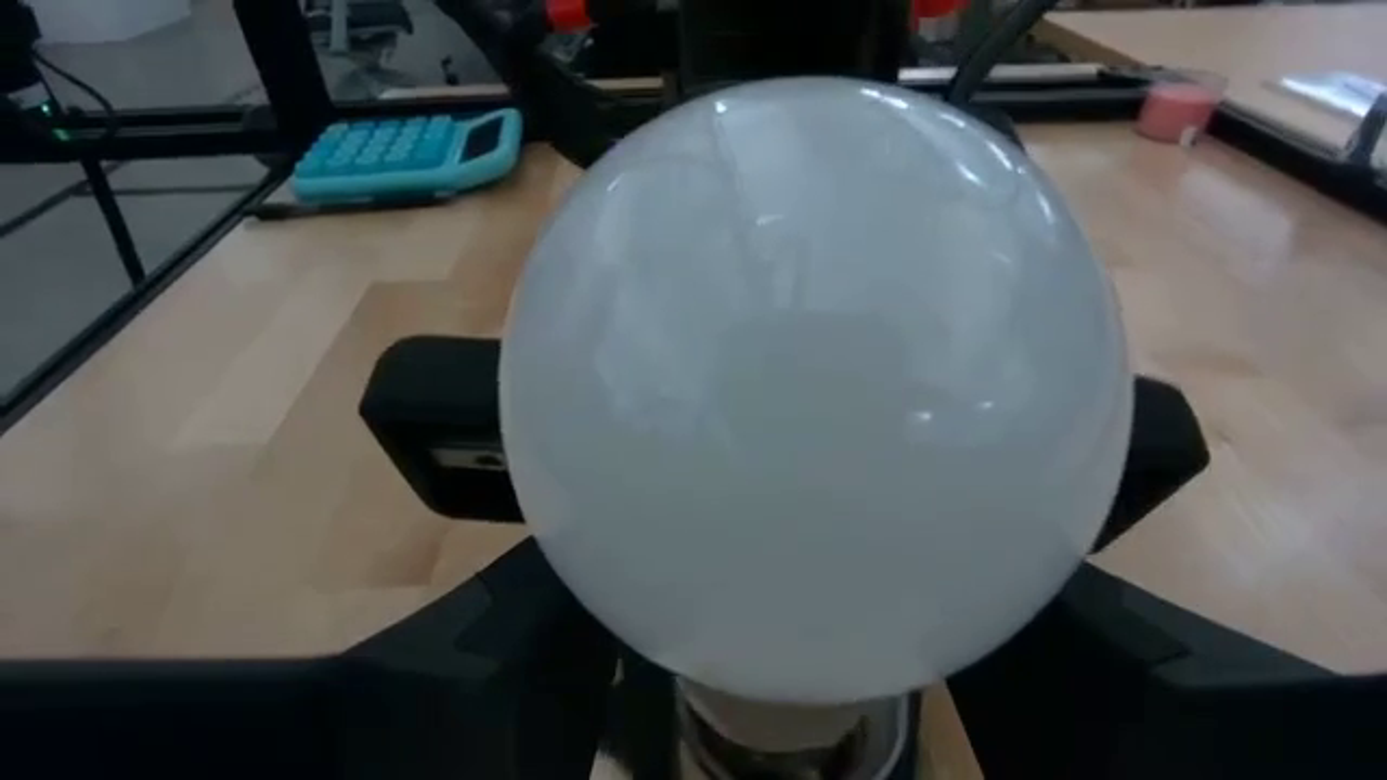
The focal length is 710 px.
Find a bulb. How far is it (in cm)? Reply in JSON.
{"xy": [815, 378], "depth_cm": 5.9}
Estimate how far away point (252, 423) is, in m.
0.304
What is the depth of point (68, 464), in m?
0.286
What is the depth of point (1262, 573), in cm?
22.7
